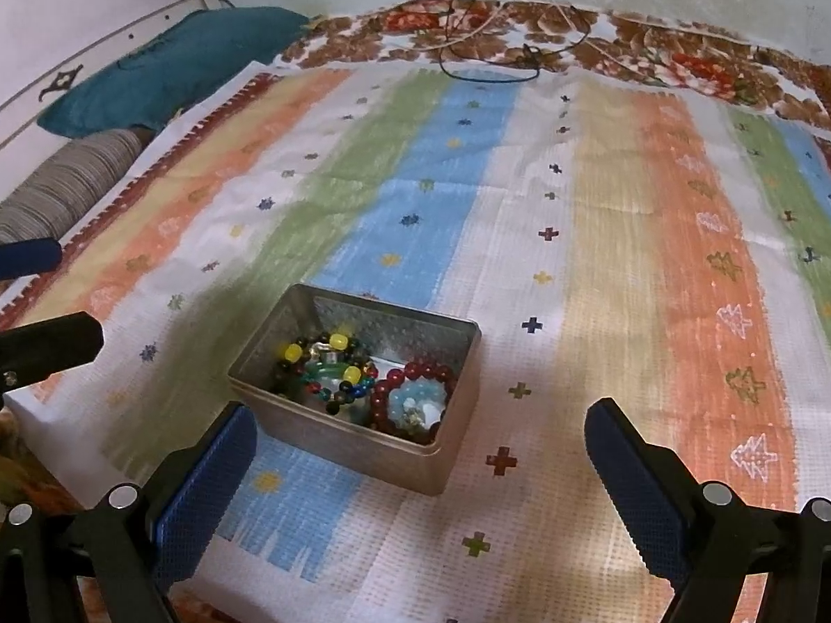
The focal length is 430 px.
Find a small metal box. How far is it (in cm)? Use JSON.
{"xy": [395, 332], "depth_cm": 29.3}
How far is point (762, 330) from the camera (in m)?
0.299
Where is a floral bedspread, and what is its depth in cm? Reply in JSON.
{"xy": [658, 53], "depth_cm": 69.9}
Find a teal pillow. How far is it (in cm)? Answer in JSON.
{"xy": [179, 68], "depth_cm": 72.3}
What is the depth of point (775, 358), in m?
0.277
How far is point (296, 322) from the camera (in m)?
0.307
